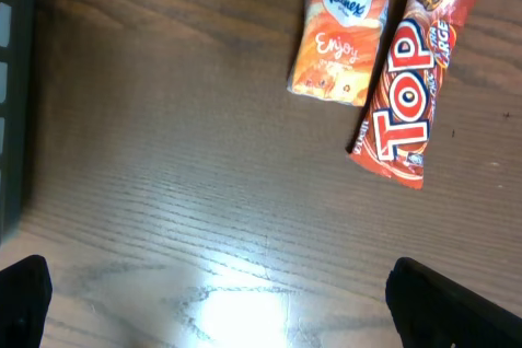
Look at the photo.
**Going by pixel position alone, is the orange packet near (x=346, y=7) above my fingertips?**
yes

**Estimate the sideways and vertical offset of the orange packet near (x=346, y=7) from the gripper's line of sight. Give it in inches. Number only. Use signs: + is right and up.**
(+3.2, +2.2)

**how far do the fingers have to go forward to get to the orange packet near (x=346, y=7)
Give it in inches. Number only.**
6.7

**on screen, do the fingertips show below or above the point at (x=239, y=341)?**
above

